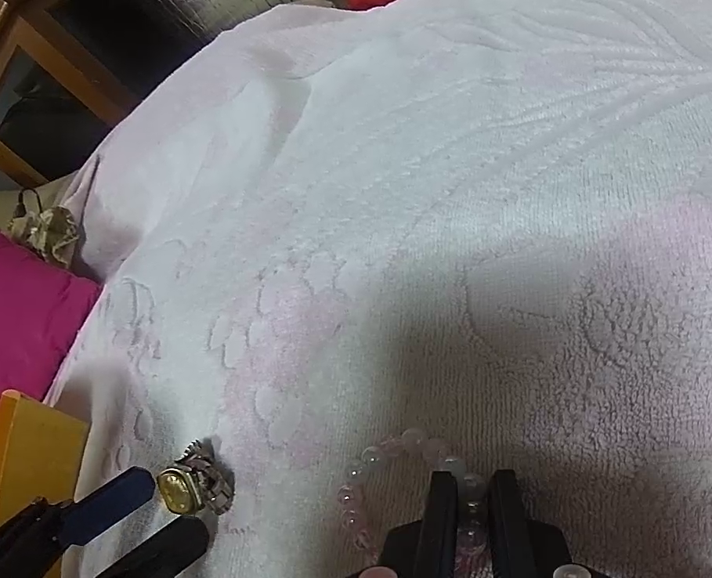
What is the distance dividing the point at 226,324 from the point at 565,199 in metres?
0.172

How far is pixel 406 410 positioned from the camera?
141 millimetres

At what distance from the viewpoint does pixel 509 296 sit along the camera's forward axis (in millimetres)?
137

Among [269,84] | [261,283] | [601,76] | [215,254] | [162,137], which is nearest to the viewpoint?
[601,76]

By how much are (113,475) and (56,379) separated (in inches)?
11.91

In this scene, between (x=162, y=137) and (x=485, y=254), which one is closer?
(x=485, y=254)

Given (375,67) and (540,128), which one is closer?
(540,128)

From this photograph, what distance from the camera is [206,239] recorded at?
13.04 inches

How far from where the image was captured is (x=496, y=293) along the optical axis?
0.459 feet

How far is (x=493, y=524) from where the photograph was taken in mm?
89

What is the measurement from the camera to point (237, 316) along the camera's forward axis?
23.6 centimetres

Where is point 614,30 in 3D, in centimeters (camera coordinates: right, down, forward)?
(11.5, -13.3, 18.7)

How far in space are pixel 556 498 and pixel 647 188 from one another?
95 millimetres

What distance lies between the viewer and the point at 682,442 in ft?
0.282

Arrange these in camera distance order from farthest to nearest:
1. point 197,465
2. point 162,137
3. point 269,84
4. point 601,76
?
point 162,137, point 269,84, point 197,465, point 601,76

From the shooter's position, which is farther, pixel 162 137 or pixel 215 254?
pixel 162 137

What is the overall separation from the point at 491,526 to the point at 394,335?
7.8 cm

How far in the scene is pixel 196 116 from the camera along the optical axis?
0.489 meters

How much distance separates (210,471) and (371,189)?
0.142 m

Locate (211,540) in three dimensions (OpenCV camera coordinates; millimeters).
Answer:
(-66, 100, 176)

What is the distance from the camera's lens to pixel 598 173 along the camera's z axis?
0.139m

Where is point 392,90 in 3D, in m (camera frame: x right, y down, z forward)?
(0.017, -0.122, 0.278)

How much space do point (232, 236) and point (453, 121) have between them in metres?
0.154
